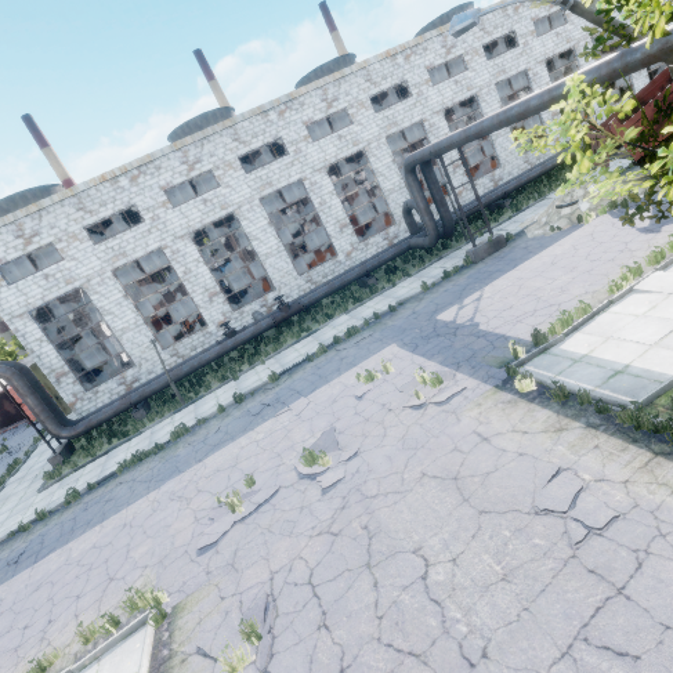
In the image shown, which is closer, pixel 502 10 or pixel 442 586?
pixel 442 586

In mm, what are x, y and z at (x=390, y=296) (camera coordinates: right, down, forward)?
(2574, -1937, 20838)

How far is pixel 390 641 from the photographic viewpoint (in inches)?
236

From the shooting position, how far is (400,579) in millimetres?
6777

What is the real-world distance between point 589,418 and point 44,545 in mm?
15500

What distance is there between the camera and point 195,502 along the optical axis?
1187 centimetres

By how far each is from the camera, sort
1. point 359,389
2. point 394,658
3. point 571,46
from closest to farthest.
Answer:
point 394,658 → point 359,389 → point 571,46

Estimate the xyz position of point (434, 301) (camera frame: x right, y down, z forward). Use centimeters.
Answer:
(387, -139, 1726)

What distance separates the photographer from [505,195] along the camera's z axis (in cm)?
2576

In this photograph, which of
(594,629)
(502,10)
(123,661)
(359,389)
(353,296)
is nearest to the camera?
(594,629)

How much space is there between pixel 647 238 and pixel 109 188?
24249mm

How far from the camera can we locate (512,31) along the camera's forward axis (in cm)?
2896

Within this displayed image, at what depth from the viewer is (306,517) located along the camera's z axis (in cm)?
915

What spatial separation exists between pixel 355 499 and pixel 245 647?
305 centimetres

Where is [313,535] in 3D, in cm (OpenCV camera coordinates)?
(-44, 379, 857)

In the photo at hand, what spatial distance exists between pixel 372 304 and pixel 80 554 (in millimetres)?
14338

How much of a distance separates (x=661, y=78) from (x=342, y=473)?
68.8 ft

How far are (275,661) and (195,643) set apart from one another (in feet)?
6.03

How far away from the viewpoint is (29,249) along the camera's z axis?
74.7 feet

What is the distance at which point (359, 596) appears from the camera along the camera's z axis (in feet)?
22.5

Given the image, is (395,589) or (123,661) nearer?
(395,589)

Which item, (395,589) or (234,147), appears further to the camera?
(234,147)

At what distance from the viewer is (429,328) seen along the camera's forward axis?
15126 millimetres
